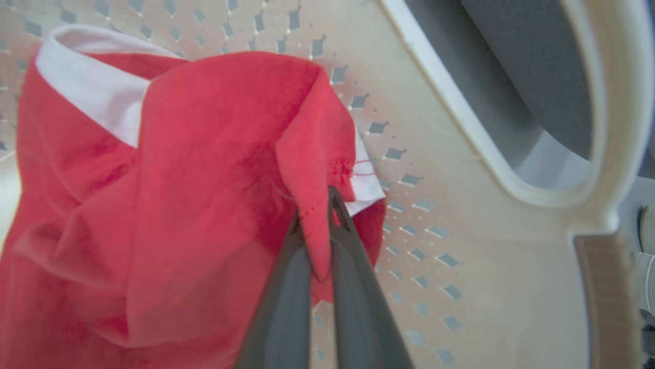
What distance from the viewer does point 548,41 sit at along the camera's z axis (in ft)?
0.615

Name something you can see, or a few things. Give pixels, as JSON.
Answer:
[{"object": "red clothing", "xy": [179, 180]}]

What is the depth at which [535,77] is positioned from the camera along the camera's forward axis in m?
0.218

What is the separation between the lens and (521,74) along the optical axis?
0.227m

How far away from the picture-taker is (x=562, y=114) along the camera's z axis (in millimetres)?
222

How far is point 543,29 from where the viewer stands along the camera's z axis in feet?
0.605
